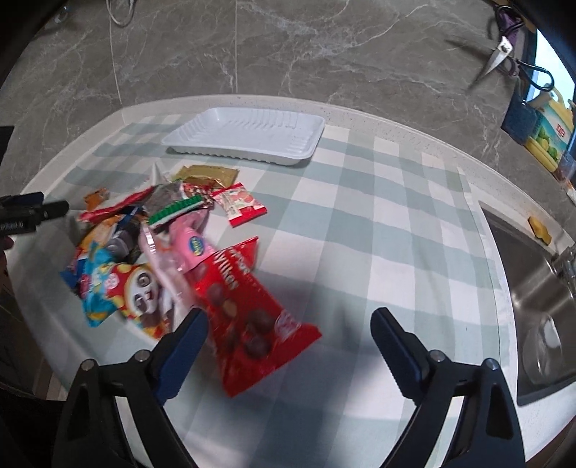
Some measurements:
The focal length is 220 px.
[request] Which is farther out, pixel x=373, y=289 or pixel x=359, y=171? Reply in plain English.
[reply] Ranking pixel x=373, y=289 and pixel x=359, y=171 by depth, the farther comes out as pixel x=359, y=171.
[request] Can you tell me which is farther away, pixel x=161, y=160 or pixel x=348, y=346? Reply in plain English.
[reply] In terms of distance to the camera, between pixel x=161, y=160 and pixel x=348, y=346 the larger belongs to pixel x=161, y=160.
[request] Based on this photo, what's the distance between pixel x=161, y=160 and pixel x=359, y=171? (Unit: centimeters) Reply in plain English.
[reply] As the crow flies, pixel x=161, y=160 to pixel x=359, y=171 is 35.0 cm.
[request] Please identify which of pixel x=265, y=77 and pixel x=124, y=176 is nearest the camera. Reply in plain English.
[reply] In this photo, of pixel x=265, y=77 and pixel x=124, y=176, the one closer to the camera is pixel x=124, y=176.
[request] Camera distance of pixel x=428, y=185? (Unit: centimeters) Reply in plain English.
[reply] Pixel x=428, y=185 lies at roughly 32.9 cm from the camera.
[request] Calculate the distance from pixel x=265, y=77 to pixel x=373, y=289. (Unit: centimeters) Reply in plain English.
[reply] Straight-line distance, pixel x=265, y=77 to pixel x=373, y=289: 46.5 cm.
